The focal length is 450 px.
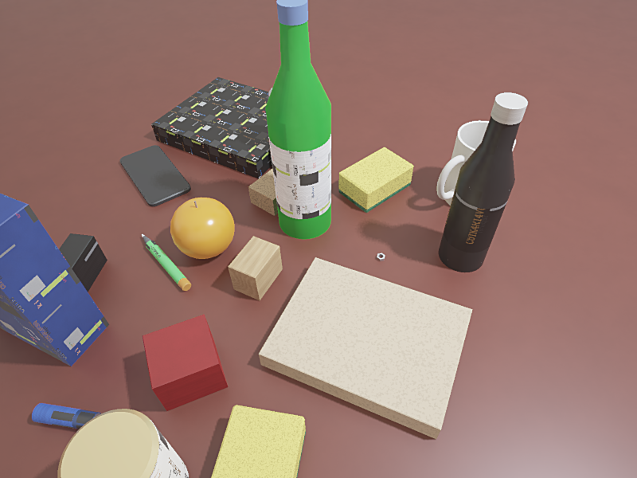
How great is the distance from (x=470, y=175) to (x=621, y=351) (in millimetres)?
264

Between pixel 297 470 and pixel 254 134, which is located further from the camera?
pixel 254 134

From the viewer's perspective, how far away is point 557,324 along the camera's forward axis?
53.4 cm

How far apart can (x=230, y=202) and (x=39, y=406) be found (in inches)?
13.95

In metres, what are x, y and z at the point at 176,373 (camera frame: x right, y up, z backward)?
(-0.139, -0.131, -0.443)

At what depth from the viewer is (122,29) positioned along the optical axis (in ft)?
3.69

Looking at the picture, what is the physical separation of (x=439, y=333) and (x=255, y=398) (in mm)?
212

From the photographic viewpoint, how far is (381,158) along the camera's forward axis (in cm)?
69.0

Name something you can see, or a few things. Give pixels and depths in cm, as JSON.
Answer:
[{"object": "box", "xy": [183, 362], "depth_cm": 45.0}, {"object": "bottle", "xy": [482, 189], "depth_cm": 48.8}]

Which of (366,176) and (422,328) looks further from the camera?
(366,176)

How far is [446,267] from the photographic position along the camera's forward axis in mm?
596

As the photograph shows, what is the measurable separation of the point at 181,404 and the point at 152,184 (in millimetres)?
368

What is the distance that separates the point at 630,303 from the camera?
21.75 inches

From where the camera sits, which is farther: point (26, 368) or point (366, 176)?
point (366, 176)

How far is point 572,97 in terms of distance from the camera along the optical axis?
870 millimetres

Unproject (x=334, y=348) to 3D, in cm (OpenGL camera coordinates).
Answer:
(1.8, -11.9, -49.0)

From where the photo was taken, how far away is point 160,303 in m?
0.57

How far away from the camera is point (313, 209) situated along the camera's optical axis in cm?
59.5
